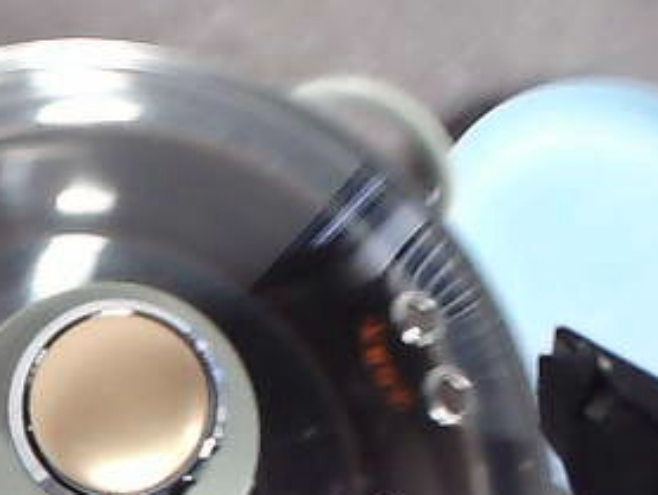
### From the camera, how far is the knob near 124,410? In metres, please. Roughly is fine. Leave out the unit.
0.23

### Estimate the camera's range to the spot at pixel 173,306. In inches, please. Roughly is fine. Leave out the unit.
10

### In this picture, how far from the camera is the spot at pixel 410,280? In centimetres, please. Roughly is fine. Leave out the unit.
32

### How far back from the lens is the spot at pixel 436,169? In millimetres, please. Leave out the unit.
360

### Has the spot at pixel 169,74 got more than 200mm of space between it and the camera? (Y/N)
Y

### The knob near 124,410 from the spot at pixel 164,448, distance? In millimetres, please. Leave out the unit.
12

